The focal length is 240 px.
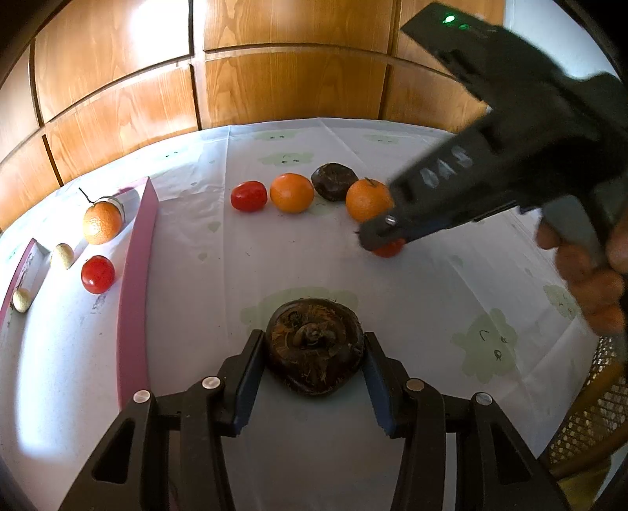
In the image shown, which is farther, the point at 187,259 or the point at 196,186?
the point at 196,186

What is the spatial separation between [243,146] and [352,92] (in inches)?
11.20

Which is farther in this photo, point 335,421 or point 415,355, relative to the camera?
point 415,355

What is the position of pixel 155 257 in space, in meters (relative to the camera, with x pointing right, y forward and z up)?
(-0.120, 0.157, 0.013)

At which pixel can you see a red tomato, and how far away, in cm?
[248,195], 18.7 cm

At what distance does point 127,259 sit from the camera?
110mm

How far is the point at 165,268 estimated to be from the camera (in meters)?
0.15

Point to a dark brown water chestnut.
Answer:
(314,344)

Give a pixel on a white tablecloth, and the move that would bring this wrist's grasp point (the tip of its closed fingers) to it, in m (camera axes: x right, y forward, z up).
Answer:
(393,307), offset (0.050, 0.013, 0.014)

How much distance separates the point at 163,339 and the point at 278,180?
5.83 inches

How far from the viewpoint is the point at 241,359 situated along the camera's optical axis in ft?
0.30

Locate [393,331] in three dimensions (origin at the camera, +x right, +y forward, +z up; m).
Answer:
(0.047, 0.132, -0.034)

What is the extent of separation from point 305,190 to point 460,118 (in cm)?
63.2

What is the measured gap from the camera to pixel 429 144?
38.7 centimetres

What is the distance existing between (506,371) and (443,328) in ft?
0.19

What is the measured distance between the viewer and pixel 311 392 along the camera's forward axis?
9.6cm

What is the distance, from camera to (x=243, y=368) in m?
0.09

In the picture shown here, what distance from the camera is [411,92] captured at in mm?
410

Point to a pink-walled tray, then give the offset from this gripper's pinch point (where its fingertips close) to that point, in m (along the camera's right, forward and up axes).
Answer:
[136, 275], offset (-0.108, -0.011, 0.034)

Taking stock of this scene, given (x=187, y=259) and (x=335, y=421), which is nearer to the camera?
(x=335, y=421)

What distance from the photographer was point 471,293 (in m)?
0.15

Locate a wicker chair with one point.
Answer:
(589, 425)
